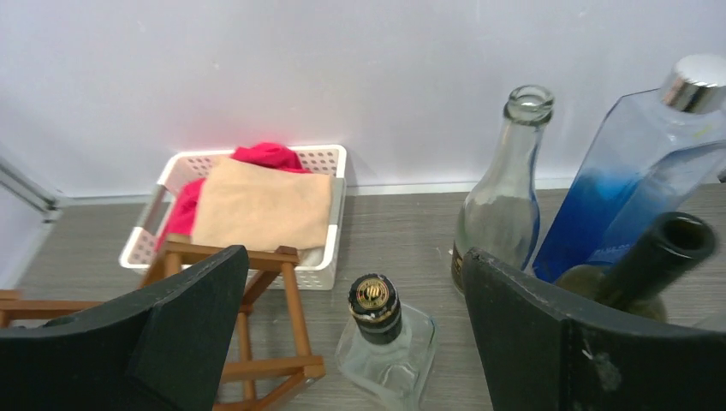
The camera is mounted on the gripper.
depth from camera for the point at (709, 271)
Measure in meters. That's 0.452 meters.
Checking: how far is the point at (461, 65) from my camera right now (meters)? Its depth is about 0.447 meters.
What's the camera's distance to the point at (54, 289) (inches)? I'd estimate 23.2 inches.
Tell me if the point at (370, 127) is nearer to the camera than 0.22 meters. No
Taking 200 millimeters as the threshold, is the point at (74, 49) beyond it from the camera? Yes
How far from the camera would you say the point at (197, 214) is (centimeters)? The depth is 50.5 centimeters.
